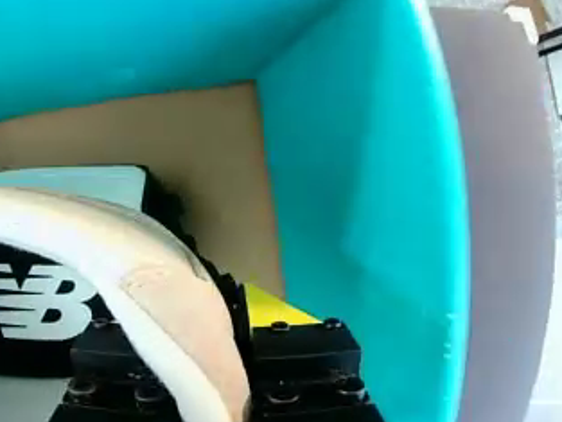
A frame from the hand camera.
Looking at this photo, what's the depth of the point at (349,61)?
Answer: 11.5 centimeters
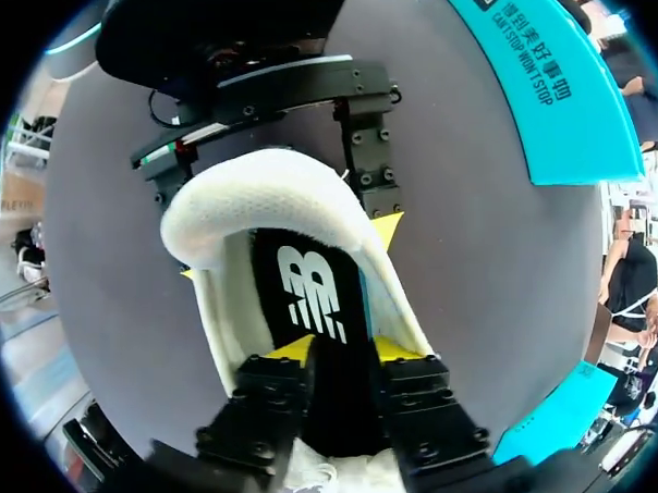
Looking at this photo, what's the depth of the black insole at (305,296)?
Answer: 11.6 centimeters
